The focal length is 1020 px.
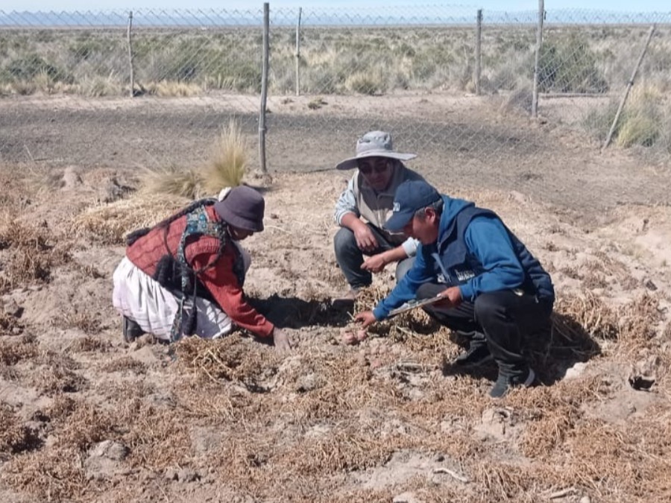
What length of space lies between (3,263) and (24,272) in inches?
14.1

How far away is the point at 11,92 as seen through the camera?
58.5ft

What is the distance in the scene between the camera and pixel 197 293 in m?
5.08

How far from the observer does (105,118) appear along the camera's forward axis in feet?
45.5

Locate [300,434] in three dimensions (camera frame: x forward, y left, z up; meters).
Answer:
(4.28, 0.15, -0.77)

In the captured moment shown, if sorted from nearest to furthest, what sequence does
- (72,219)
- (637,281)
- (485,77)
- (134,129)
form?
(637,281) → (72,219) → (134,129) → (485,77)

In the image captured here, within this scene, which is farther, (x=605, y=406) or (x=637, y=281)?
(x=637, y=281)

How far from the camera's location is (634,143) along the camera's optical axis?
37.0 ft

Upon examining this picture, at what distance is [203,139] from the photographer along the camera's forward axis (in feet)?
39.4

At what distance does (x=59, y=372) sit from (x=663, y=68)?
17.5m

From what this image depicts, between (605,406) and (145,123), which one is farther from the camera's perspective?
(145,123)

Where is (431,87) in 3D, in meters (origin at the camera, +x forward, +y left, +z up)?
(19.92, -1.87, 3.21)

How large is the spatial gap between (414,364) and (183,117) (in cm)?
955

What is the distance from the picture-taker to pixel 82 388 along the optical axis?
471 centimetres

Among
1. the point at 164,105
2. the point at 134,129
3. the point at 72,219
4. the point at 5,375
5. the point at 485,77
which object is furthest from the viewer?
the point at 485,77

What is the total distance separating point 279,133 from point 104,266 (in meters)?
6.56

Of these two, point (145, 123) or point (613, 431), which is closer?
point (613, 431)

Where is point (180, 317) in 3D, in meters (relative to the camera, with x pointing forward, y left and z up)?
(5.05, 0.77, -0.33)

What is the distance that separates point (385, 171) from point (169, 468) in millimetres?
2125

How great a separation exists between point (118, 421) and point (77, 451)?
0.31 m

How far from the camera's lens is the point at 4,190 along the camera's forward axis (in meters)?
8.58

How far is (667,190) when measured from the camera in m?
9.19

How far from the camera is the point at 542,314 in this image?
4568 millimetres
